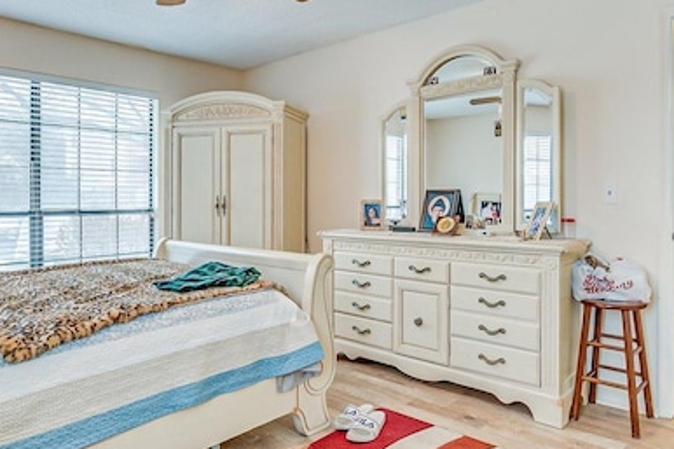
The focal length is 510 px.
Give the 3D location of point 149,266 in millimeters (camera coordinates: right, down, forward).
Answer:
(-1104, 239, 3112)

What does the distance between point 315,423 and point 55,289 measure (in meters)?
1.39

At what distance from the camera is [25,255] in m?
4.08

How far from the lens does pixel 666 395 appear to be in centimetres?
266

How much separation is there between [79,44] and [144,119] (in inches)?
31.3

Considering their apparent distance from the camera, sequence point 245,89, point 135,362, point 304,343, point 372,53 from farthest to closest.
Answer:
point 245,89
point 372,53
point 304,343
point 135,362

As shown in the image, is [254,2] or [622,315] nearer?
[622,315]

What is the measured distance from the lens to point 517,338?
107 inches

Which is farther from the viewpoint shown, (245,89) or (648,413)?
(245,89)

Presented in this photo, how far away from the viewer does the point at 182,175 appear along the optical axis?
4.63m

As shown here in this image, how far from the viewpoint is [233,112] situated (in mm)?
4395

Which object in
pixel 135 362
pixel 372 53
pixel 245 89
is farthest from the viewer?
pixel 245 89

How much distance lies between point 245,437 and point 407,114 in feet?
7.60

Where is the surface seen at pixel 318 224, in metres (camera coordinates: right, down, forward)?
(-0.15, -0.01, 4.57)

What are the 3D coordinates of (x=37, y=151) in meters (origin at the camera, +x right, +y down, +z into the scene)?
(-2.33, -0.59, 4.10)

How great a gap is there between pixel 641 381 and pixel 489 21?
2.34 metres

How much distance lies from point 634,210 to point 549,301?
2.40 feet

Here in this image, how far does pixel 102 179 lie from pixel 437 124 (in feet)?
9.43

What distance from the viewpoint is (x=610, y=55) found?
2.75 metres

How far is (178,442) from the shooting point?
2.12 m

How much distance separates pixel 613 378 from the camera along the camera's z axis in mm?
2823

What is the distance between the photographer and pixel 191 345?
2.11 m

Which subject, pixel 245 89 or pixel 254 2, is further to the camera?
pixel 245 89
